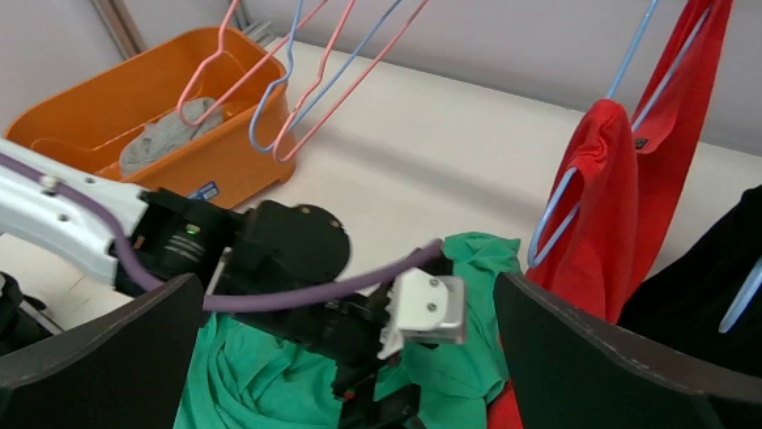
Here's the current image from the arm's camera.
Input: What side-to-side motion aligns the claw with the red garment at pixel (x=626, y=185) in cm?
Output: For the red garment at pixel (x=626, y=185): 17.3 cm to the right.
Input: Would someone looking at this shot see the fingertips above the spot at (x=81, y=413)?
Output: Yes.
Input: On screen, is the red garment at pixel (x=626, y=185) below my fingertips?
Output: No.
